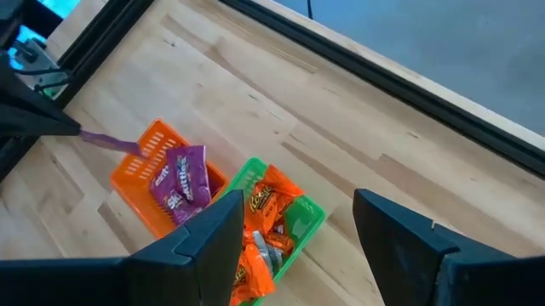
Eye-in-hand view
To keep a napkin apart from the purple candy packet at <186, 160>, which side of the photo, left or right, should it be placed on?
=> Right
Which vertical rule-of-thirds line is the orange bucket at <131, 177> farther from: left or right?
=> Right
